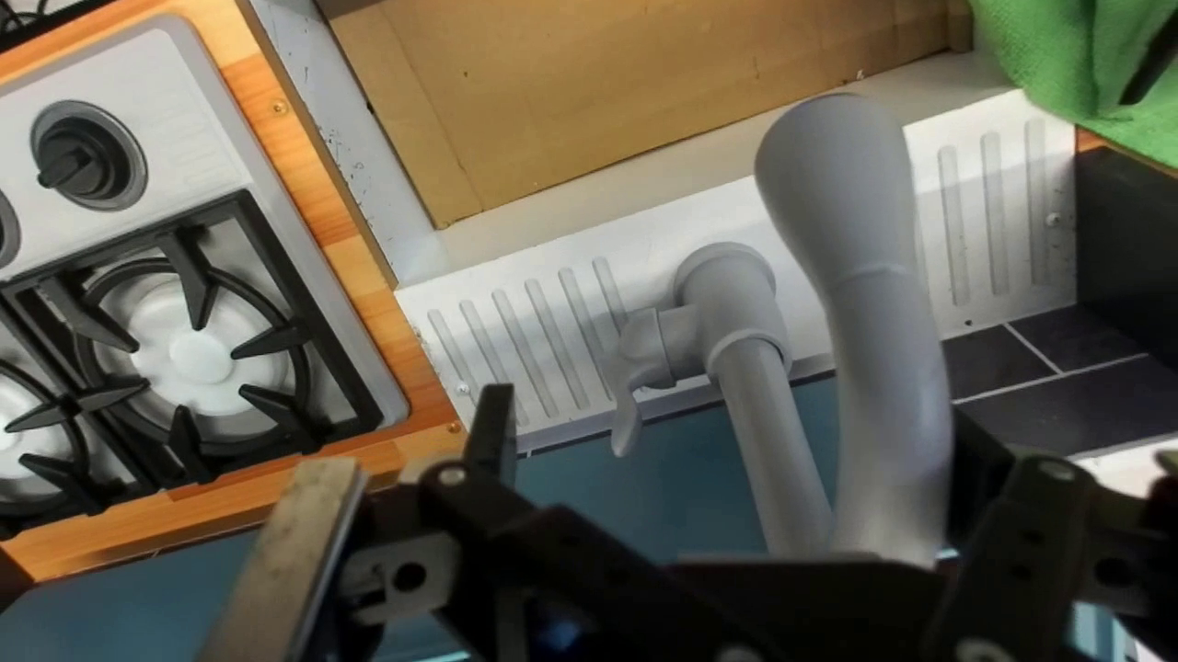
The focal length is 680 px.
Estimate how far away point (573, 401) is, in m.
0.374
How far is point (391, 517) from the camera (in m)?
0.111
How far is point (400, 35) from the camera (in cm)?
36.6
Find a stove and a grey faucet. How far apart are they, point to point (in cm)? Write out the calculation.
Stove: pixel (194, 349), depth ≈ 33.0 cm
Grey faucet: pixel (764, 432), depth ≈ 23.0 cm
Gap in the image plane ≈ 25.3 cm
Depth gap = 33.0 - 23.0 = 10.0 cm
Straight-line distance = √(gap in the image plane² + depth gap²) = √(25.3² + 10.0²) = 27.2 cm
